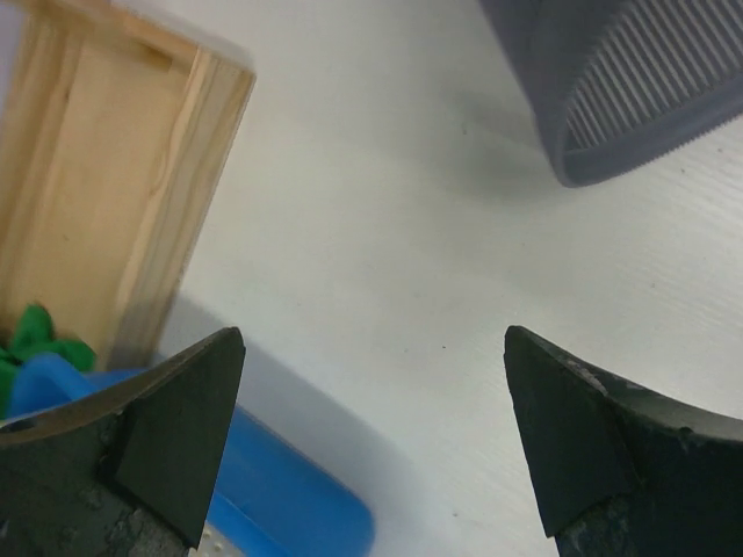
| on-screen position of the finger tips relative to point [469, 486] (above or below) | above |
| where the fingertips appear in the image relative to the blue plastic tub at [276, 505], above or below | above |
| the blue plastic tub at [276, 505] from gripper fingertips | 0.219 m |
